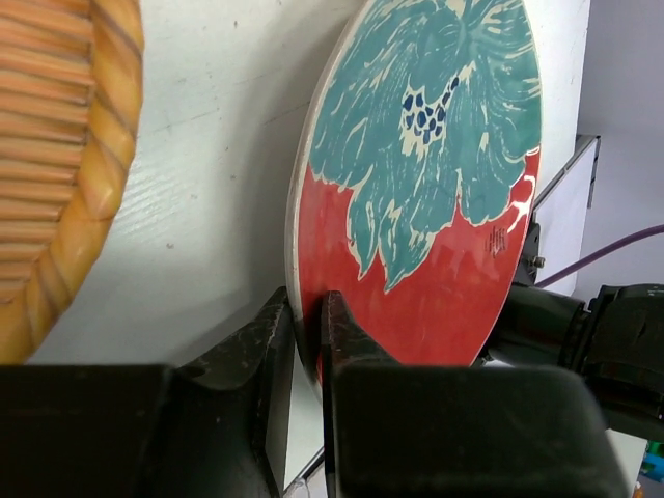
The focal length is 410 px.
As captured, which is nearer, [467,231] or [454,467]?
[454,467]

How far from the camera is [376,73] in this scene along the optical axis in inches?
5.88

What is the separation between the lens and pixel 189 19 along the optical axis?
0.360 ft

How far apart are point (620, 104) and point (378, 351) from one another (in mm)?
495

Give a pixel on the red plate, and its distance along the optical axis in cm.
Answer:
[436,301], 22.7 cm

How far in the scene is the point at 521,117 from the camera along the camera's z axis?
23.2 centimetres

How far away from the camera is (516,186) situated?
0.826ft

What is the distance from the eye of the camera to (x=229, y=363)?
0.080 metres

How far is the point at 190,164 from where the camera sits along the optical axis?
0.393 feet

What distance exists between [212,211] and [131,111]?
46 millimetres

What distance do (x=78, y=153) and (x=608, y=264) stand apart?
624 millimetres

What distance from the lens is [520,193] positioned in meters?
0.255

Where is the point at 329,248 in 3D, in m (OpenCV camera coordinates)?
(0.002, -0.002, 0.154)

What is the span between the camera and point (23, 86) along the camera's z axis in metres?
0.076

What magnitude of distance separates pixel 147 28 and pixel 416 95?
112 millimetres

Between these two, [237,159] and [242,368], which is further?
[237,159]

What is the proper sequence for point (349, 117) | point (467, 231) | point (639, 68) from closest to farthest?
point (349, 117)
point (467, 231)
point (639, 68)

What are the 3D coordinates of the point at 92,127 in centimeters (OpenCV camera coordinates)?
(-4.8, -2.6, 8.3)
